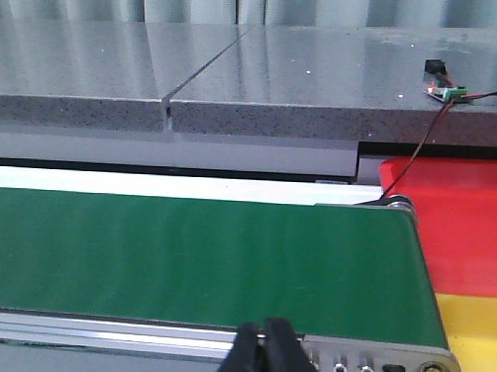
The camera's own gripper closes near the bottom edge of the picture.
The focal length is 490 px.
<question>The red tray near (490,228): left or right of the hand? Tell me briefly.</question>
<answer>Confirmed: right.</answer>
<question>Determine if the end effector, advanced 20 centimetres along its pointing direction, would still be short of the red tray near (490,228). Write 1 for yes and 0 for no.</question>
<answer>1</answer>
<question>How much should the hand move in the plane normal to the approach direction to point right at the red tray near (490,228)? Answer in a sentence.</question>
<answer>Shift 22.1 centimetres to the right and 10.0 centimetres down.</answer>
